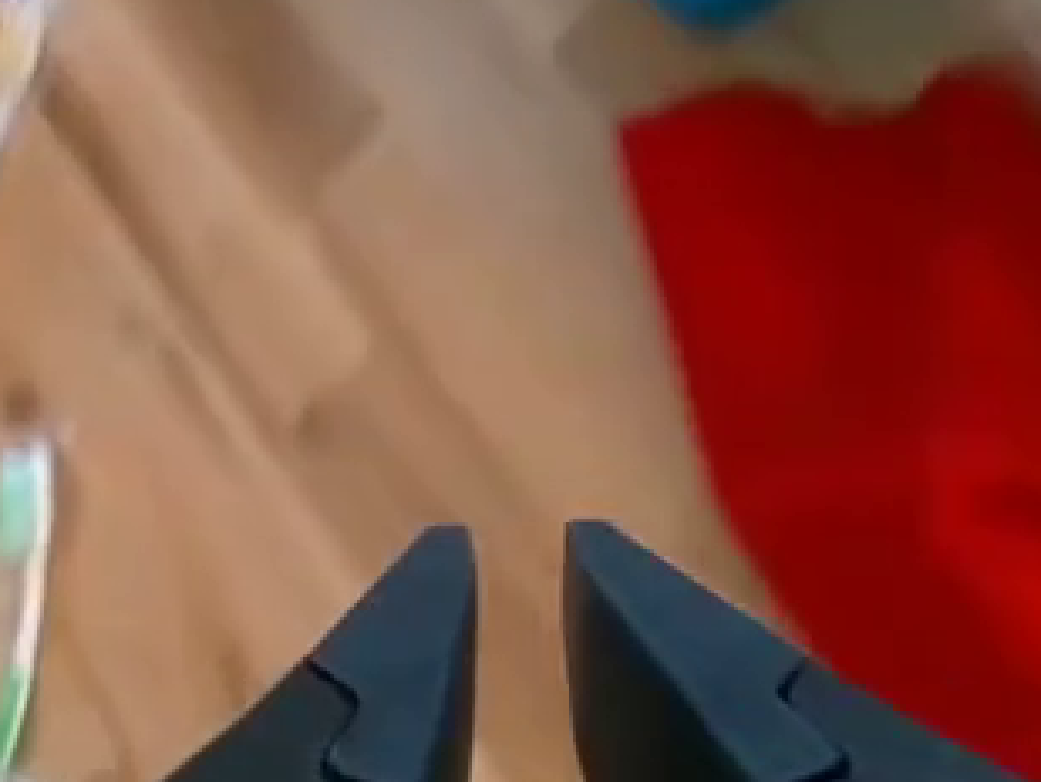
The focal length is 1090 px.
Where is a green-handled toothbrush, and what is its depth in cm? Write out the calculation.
Location: (21, 507)
Edge pixels: (10, 770), (27, 403)
Apparent span = sqrt((27 - 10)^2 + (770 - 403)^2) = 367 px
Actual span ≈ 11.2 cm
Distance = focal length * actual span / apparent span = 1090 * 11.2 / 367 = 33.3 cm
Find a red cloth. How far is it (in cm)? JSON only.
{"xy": [897, 254], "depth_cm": 23.7}
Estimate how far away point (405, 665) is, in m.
0.072
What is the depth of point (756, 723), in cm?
6.6
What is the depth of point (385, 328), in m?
0.301
